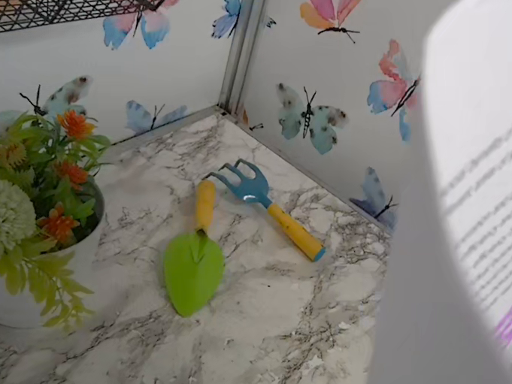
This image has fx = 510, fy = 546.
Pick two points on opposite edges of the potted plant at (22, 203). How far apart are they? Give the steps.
True size: about 19.2 cm
Edges: (22, 111), (23, 326)
Size in the image = sqrt((23 - 22)^2 + (326 - 111)^2) = 215 px
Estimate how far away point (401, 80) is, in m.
0.812
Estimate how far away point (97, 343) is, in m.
0.515
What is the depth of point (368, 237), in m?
0.801
